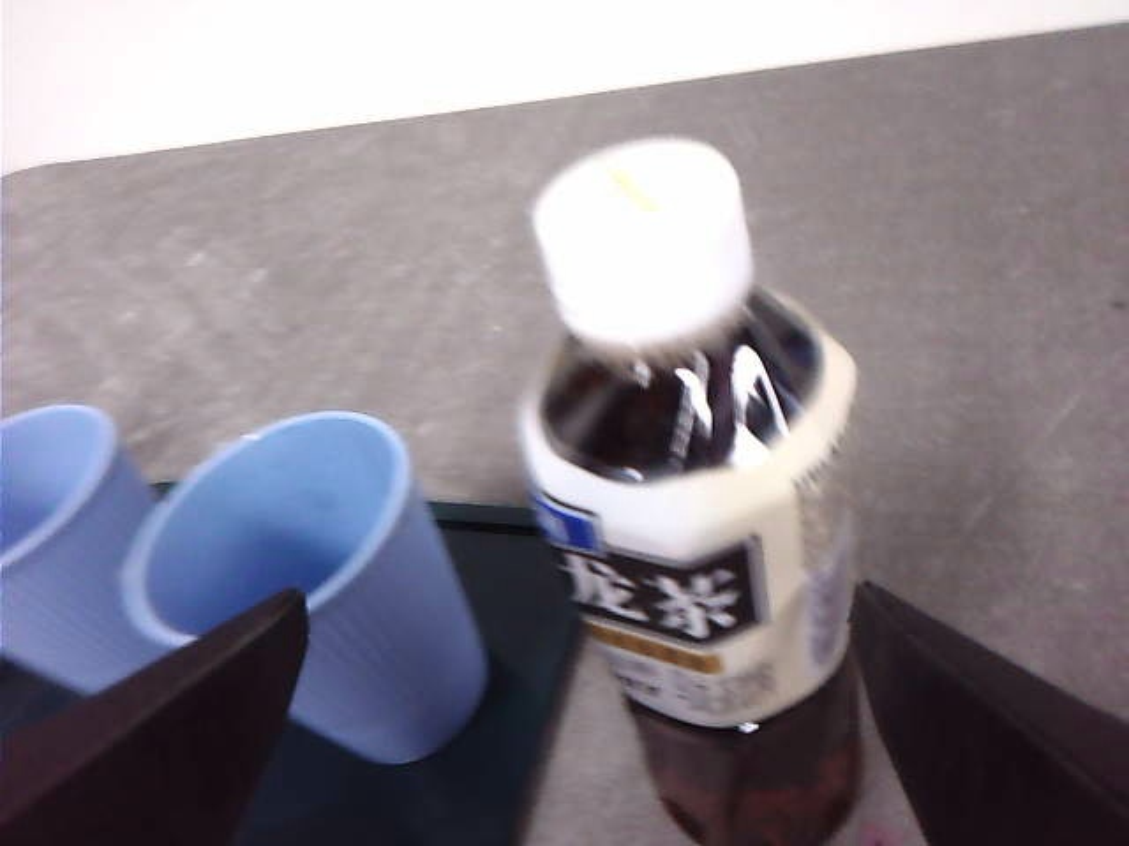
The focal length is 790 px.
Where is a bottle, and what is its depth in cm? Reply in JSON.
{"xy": [697, 513], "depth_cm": 12.7}
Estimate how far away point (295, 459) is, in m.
0.26
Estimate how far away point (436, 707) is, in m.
0.26
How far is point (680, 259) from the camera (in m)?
0.12
